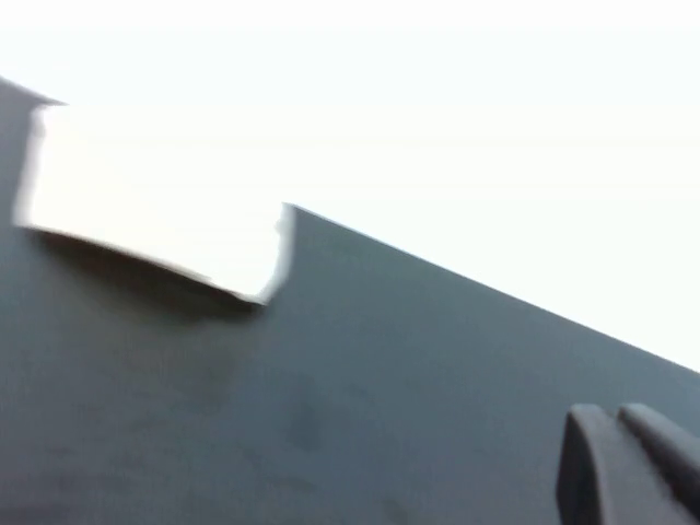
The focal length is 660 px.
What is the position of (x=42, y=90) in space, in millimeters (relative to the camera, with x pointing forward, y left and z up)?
(658, 300, 183)

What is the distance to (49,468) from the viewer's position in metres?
0.363

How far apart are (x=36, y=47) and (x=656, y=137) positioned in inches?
23.02

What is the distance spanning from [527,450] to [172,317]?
0.895 feet

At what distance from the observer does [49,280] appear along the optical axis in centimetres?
46.8

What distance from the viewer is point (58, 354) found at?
422 millimetres

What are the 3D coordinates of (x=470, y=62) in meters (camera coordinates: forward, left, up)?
(0.557, -0.103, 0.179)

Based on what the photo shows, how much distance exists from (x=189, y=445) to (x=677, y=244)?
45.4 cm

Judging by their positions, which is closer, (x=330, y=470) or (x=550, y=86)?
(x=330, y=470)

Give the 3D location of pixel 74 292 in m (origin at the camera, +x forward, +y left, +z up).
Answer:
(0.468, 0.191, -0.011)

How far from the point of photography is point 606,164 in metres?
0.575

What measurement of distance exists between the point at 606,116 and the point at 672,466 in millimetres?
513

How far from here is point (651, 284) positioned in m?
0.622

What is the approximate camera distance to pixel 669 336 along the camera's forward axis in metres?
0.643

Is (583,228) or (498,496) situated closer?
(498,496)

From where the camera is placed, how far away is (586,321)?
0.651 metres

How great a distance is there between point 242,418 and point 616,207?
37.9 centimetres

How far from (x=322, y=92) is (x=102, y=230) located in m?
0.231

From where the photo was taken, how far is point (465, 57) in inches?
21.89

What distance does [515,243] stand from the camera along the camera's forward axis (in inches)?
25.03

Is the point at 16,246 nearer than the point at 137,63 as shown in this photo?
Yes
